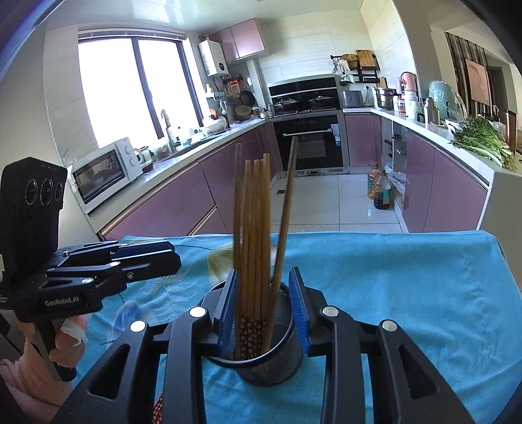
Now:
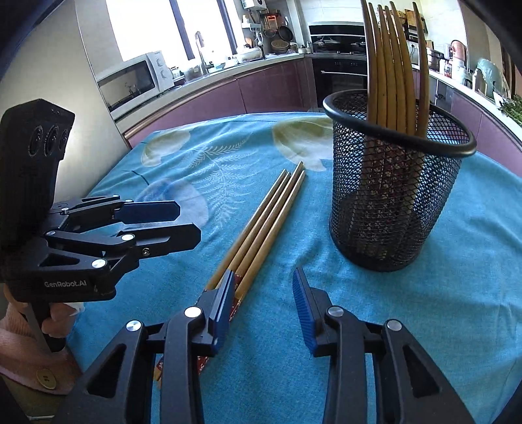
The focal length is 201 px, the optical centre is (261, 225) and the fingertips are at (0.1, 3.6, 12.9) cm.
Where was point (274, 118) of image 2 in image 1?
[210, 244]
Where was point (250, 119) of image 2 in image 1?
[193, 245]
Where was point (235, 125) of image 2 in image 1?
[182, 251]
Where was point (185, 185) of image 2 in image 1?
[148, 311]
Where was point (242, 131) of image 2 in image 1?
[186, 259]
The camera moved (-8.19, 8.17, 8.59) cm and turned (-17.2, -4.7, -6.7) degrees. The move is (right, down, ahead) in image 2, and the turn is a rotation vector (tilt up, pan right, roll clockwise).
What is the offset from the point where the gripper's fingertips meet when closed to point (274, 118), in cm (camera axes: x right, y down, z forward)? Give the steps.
Match in image 1: (210, 244)
Lens distortion: too large to triangulate
Estimated depth ≈ 27.9 cm
Right of the camera ≈ 1.9 cm
Down from the camera ≈ -16.5 cm
From the fingertips = (right, down, depth) − fingertips = (1.9, -16.5, 27.9) − (0.1, 3.6, 12.9) = (1.8, -20.1, 15.0) cm
Between the fingers? no
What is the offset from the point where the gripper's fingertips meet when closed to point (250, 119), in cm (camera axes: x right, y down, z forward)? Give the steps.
Match in image 1: (193, 245)
Lens distortion: too large to triangulate
Estimated depth ≈ 29.5 cm
Right of the camera ≈ -1.8 cm
Down from the camera ≈ -17.3 cm
From the fingertips = (right, down, depth) − fingertips = (-1.8, -17.3, 29.5) − (0.1, 3.6, 12.9) = (-1.9, -20.9, 16.6) cm
Between the fingers? no
